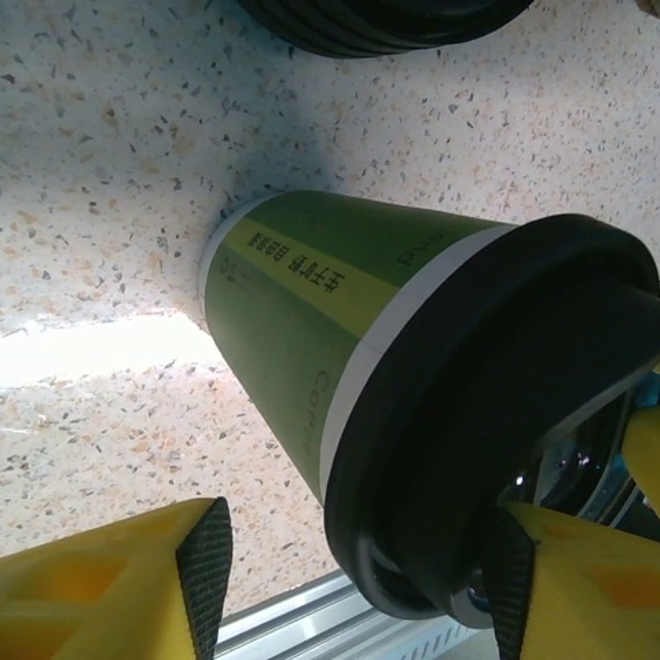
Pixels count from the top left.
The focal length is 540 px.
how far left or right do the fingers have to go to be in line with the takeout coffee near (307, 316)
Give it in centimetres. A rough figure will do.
1 cm to the left.
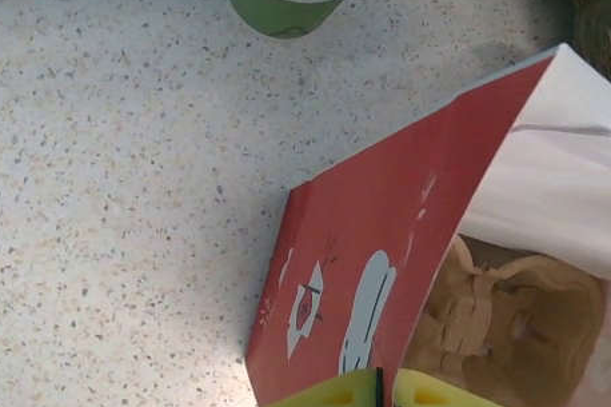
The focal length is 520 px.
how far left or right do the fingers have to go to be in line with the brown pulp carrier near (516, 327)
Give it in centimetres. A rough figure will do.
8 cm to the right.
